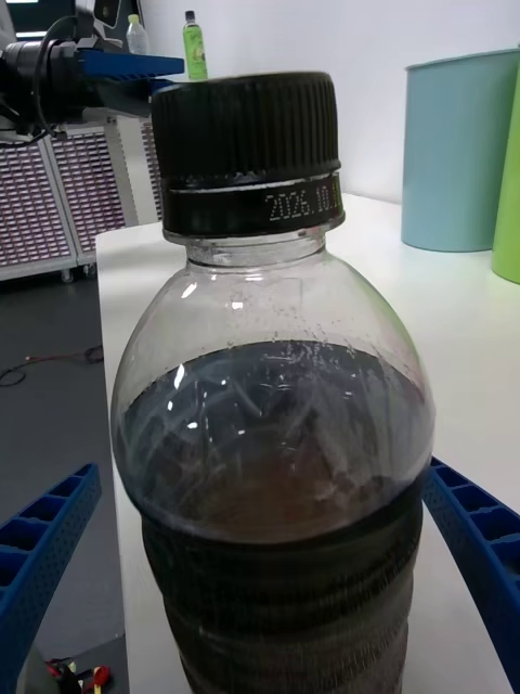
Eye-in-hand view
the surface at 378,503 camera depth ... 0.073 metres
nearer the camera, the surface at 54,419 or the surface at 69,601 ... the surface at 69,601
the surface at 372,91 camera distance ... 0.866 metres
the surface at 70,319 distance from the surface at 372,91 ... 2.365 metres
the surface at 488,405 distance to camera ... 0.278 metres
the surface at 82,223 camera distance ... 3.352 metres
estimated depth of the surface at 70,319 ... 2.724 metres
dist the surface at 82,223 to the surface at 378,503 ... 3.705 metres
